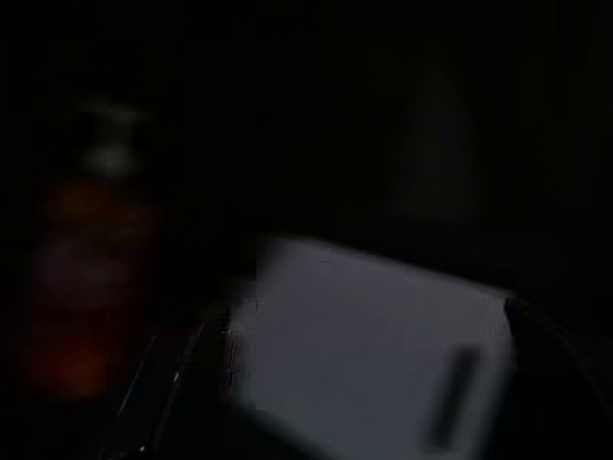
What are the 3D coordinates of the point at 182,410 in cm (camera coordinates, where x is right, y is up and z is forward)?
(-2.0, -3.0, 7.9)

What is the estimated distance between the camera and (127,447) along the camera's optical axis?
0.07 meters

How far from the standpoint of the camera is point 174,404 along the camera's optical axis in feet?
0.25

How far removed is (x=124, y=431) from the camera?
0.229 feet

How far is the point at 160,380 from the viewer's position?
0.08 metres

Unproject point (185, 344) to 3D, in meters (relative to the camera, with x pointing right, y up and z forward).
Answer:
(-0.022, -0.021, 0.088)

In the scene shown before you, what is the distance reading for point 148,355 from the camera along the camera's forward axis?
0.274 feet

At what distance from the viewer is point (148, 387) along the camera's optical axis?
77 millimetres

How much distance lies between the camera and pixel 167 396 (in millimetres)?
76

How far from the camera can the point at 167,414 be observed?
7.4 cm

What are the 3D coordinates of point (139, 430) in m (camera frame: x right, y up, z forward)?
(-0.024, -0.029, 0.070)

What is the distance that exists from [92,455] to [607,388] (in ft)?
0.27

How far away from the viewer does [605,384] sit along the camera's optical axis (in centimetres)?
7.7
